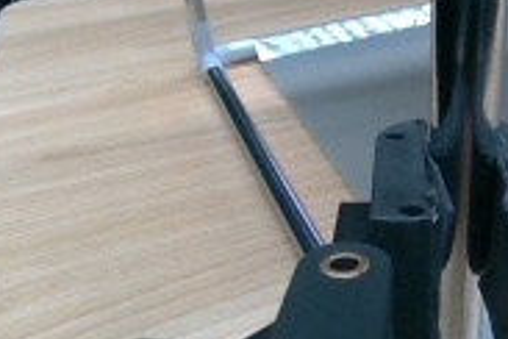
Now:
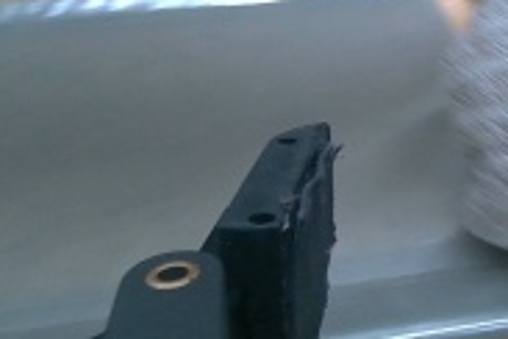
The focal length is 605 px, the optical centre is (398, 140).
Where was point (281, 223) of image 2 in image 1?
on the gripper
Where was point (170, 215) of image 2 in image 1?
out of view
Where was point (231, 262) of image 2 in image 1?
on the gripper
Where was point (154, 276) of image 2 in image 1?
on the gripper
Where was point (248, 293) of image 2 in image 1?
on the gripper
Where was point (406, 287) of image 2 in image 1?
out of view
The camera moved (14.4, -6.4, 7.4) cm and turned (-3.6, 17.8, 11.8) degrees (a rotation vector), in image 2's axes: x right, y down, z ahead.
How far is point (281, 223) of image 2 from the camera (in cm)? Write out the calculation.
Match in image 1: it moves with the camera, so can't triangulate
Estimated depth ≈ 7.3 cm
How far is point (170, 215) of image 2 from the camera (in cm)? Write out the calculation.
Match in image 1: out of view, so can't triangulate
Estimated depth ≈ 22.2 cm
